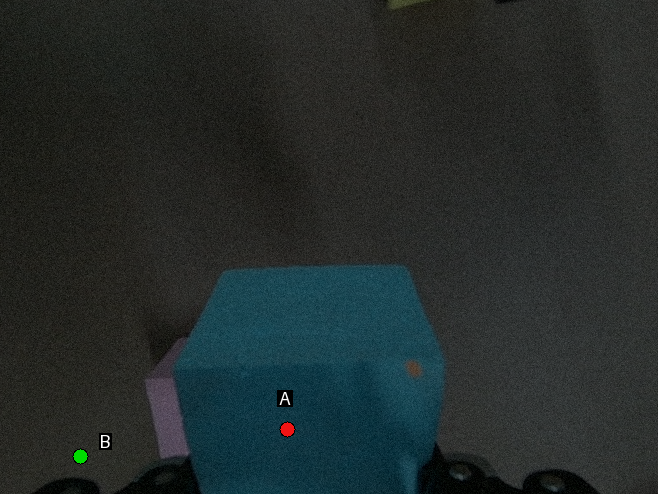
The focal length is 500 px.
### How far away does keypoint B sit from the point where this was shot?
About 37.7 centimeters

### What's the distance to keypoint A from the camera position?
About 11.1 centimeters

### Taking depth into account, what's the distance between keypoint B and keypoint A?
About 33.9 centimeters

